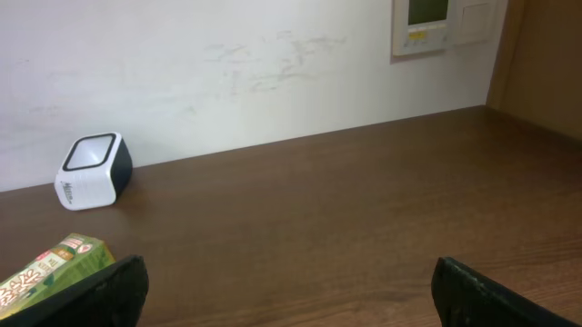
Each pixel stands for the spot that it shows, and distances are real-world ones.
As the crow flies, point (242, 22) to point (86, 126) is 35.6 cm.
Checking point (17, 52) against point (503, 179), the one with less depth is point (503, 179).
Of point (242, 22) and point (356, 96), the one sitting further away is point (356, 96).
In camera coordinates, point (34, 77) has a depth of 50.9 cm.
